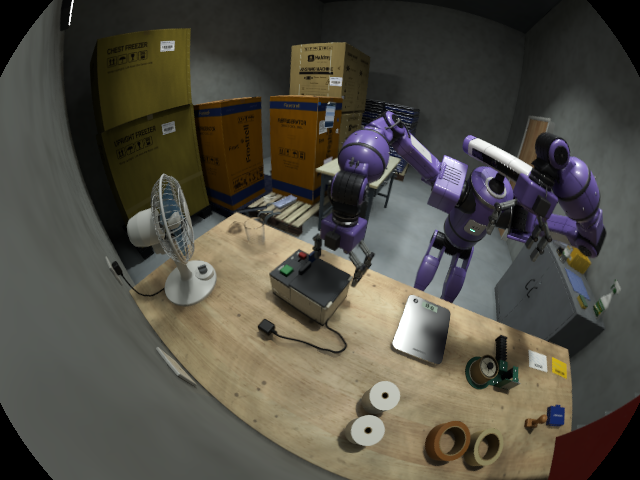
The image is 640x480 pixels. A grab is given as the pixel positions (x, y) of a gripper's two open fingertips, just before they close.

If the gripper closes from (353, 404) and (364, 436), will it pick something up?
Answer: No

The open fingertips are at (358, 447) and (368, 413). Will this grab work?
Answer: Yes

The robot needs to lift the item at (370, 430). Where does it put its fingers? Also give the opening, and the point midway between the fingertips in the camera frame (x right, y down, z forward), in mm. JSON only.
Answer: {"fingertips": [[363, 412], [364, 448]], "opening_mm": 90, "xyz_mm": [96, 413, 333]}

